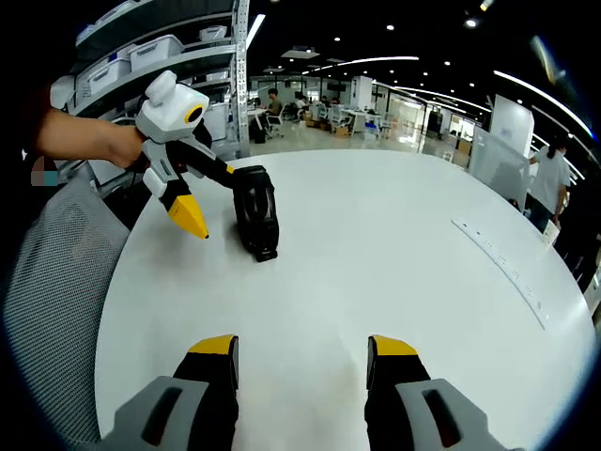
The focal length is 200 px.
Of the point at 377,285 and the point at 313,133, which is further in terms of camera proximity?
the point at 313,133

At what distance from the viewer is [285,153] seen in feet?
1.844

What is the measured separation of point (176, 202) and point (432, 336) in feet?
0.884

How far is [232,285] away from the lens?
0.620ft

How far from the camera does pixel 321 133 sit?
4270 mm

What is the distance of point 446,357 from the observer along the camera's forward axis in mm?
124

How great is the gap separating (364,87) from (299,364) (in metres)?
6.463

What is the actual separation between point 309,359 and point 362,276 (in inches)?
4.05

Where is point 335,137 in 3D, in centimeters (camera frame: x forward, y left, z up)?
(399.8, -72.8, 230.2)

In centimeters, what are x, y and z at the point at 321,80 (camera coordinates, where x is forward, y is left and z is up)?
(470.9, -57.5, 499.3)

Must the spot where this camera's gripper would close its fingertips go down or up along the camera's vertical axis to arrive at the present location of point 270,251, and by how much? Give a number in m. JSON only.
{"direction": "up", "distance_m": 0.050}

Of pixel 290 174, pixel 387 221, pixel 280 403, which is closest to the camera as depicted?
pixel 280 403

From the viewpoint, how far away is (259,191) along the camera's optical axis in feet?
0.662

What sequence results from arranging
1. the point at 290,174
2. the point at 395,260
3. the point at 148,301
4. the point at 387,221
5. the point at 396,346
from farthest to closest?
the point at 290,174 → the point at 387,221 → the point at 395,260 → the point at 148,301 → the point at 396,346

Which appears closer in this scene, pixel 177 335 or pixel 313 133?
pixel 177 335

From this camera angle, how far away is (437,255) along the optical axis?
8.97 inches

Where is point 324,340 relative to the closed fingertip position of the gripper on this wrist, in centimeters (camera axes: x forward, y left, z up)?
(2.3, -1.3, -2.1)

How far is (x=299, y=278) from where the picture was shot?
0.652ft

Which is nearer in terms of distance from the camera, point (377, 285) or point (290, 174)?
point (377, 285)

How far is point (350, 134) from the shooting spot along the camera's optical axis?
163.63 inches

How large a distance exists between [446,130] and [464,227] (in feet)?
21.198

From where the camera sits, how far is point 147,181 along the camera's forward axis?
141 mm

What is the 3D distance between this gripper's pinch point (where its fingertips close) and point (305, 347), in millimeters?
31

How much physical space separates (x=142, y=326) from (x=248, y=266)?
0.458 feet

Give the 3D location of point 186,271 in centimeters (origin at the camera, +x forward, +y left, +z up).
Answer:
(20.3, 13.7, -3.6)

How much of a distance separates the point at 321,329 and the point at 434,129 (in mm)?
6834

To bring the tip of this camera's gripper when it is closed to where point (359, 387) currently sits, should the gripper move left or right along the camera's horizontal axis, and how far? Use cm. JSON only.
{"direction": "right", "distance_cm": 3.8}
